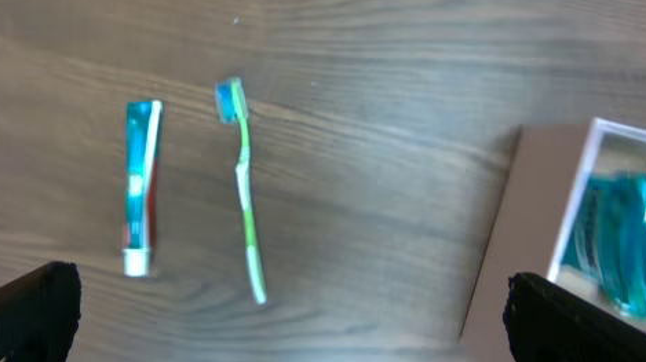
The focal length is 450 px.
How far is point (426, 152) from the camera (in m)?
0.37
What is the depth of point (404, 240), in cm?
37.1
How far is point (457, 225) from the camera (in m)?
0.37
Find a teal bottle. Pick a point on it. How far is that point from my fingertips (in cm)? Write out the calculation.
Where the fingertips would meet: pixel (286, 288), depth: about 9.5 cm
Teal bottle: pixel (637, 205), depth: about 23.6 cm
Ahead = object depth - fingertip depth = 23.6 - 9.5 = 14.1 cm
Right of the fingertips: about 18.6 cm
Down from the fingertips: about 0.7 cm
Distance = sqrt(ahead^2 + right^2 + down^2) = sqrt(14.1^2 + 18.6^2 + 0.7^2) = 23.4 cm
